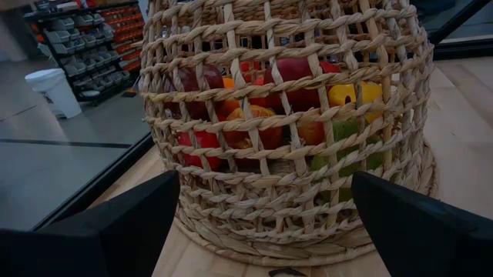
[request] Please state the horizontal and vertical adjustment that aligns the gripper's axis with the basket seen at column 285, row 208.
a: right: 1.9 cm, down: 6.4 cm b: right: 1.9 cm, up: 6.4 cm
[reply] a
[request] Along the approach vector, what's the offset from the TCP to the basket?
a: 7.4 cm b: 13.3 cm c: 2.3 cm d: 4.1 cm
[reply] a
